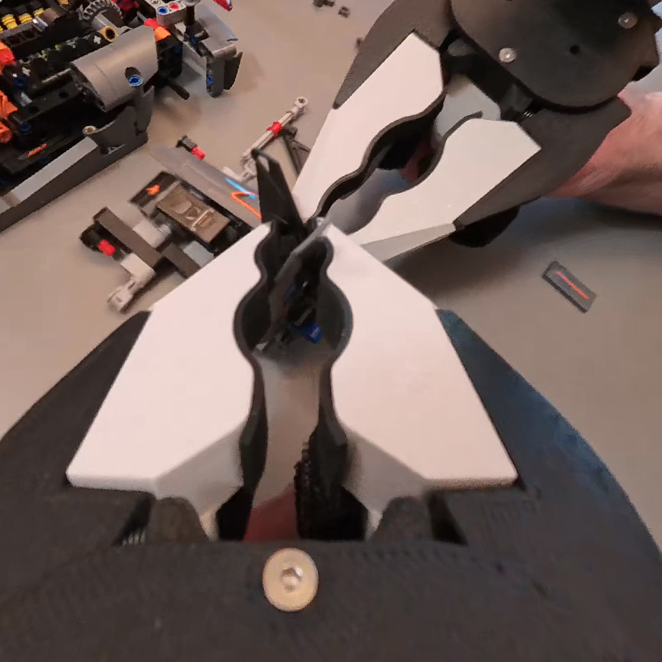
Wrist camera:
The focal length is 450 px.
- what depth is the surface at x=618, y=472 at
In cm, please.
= 25.3
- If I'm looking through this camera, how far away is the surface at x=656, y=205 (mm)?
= 301
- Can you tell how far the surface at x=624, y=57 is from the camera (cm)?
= 15.1
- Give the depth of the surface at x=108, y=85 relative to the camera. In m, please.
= 0.183
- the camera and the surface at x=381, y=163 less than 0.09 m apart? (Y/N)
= N
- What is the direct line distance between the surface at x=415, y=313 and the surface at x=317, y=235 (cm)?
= 4.0
